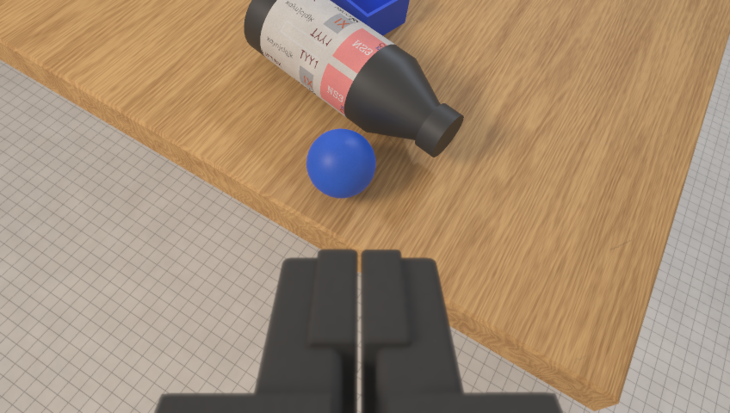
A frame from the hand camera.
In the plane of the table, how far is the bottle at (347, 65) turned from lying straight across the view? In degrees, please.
around 41°
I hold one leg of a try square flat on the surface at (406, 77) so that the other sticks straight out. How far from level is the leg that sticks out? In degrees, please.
around 65°
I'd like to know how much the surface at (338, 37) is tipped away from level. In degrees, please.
around 16°
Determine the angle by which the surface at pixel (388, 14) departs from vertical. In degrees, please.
around 0°
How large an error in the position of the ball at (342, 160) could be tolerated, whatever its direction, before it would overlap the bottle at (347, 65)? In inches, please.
around 0.4 inches
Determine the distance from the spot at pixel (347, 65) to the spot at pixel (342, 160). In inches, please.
around 2.4 inches
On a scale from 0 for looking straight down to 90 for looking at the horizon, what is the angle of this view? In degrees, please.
around 30°
